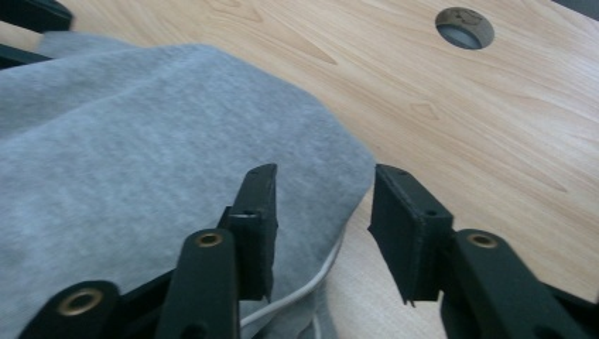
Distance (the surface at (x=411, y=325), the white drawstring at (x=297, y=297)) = 7.3cm
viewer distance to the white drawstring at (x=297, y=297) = 13.0cm
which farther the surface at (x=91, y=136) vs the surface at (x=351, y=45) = the surface at (x=351, y=45)
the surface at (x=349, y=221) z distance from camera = 18.2cm
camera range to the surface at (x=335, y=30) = 24.7cm
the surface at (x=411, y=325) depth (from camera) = 16.0cm
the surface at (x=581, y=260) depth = 17.9cm
